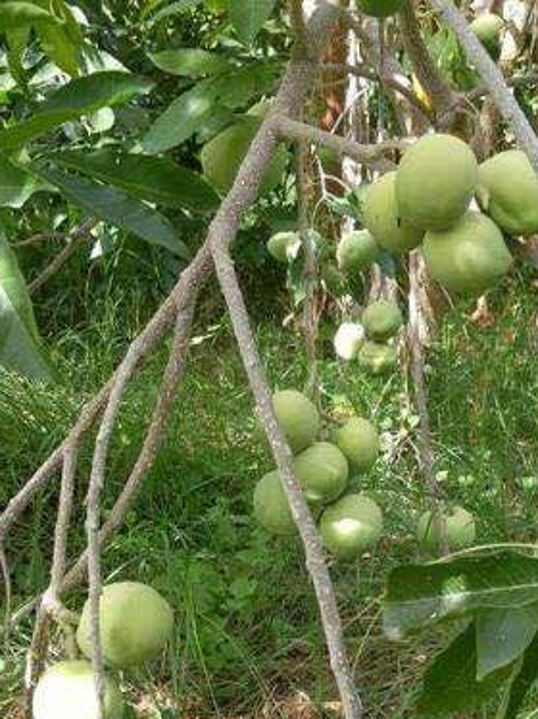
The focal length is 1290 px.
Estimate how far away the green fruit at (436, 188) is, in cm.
114.4
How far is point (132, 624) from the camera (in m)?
1.145
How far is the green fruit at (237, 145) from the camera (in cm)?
150.7
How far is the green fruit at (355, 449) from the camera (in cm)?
139.7
